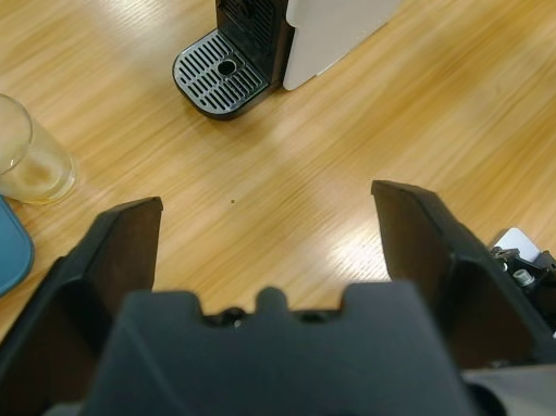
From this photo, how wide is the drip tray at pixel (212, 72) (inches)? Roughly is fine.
3 inches, roughly.

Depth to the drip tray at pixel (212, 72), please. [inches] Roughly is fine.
Depth: 13 inches.

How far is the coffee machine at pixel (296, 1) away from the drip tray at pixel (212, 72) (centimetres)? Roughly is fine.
My estimate is 12 centimetres.

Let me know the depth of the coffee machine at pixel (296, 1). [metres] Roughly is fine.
The camera is 0.23 metres from the coffee machine at pixel (296, 1).

